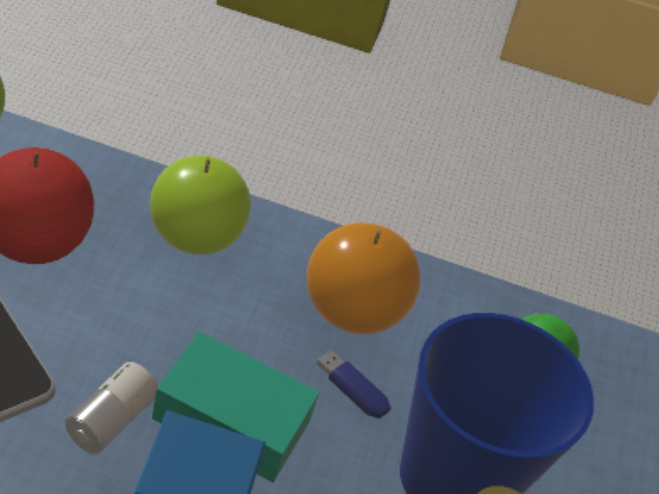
Prompt: Where along the depth axis is the cup at (495, 403), counting from the camera in centimeters?
Response: 68.0 cm

Prompt: Where along the depth axis is the battery at (110, 408), counting from the camera in centimeters?
Response: 63.6 cm

Prompt: Where along the depth axis is the spot at (583, 285), counting from the camera in centimeters?
Response: 196.8 cm

Prompt: Where along the depth axis is the block at (238, 398), counting from the camera in centimeters?
Response: 65.4 cm

Prompt: Where along the depth axis is the spot at (78, 388), counting from the camera in centimeters?
Response: 67.1 cm

Prompt: Where along the depth axis is the spot at (620, 381), counting from the camera in centimeters?
Response: 75.9 cm

